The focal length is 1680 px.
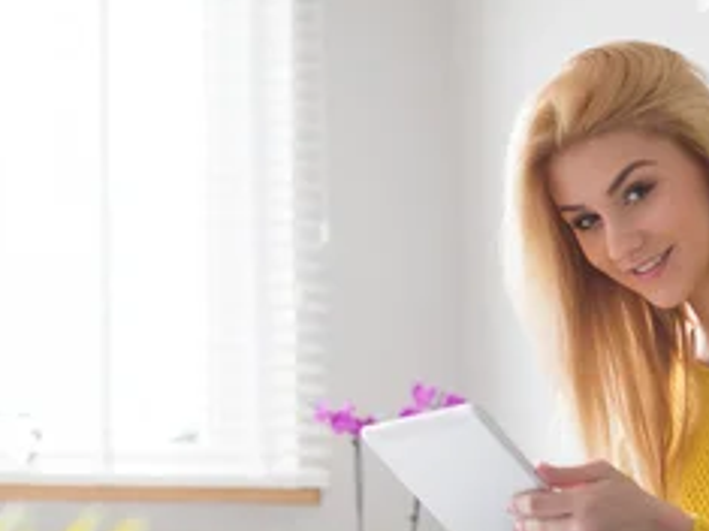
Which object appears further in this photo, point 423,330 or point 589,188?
point 423,330

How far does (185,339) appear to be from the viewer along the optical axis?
3522mm

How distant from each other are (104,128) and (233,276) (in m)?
0.41

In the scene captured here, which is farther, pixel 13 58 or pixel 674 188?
pixel 13 58

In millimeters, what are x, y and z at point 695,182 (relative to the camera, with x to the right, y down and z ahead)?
(347, -84, 1723)

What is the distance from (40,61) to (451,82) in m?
0.93

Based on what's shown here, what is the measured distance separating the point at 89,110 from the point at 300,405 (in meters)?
0.76

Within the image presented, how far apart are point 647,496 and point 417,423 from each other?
0.20m

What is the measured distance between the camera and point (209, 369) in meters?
3.53

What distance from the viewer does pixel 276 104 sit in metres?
3.65

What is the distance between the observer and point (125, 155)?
3559 millimetres

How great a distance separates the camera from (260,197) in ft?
11.7

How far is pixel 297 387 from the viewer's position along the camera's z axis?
3.52 meters

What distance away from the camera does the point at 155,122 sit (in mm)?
3600

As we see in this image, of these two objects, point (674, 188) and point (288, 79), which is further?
point (288, 79)

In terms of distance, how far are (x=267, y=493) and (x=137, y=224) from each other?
24.9 inches

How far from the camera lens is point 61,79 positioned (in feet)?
11.6

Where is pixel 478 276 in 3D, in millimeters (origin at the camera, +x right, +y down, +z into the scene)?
(271, 24, 3682)

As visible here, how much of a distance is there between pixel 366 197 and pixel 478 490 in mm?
2255

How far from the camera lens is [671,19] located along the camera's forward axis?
9.77 feet

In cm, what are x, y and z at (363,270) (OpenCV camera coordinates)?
(2, 1, 368)
